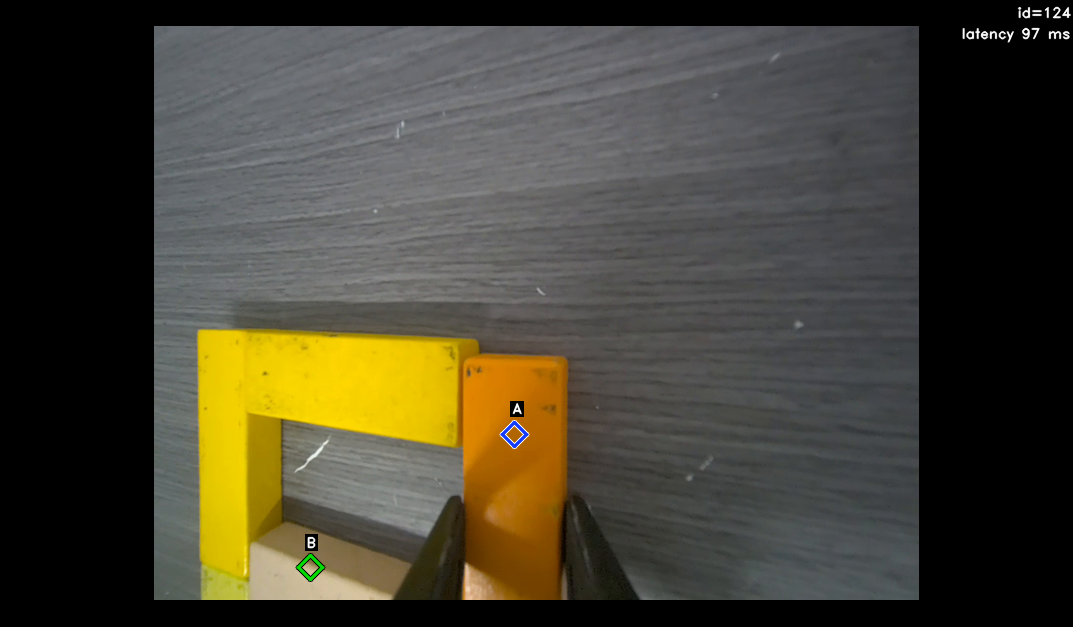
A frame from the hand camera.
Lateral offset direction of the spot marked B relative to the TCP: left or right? Left
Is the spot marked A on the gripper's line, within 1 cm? No
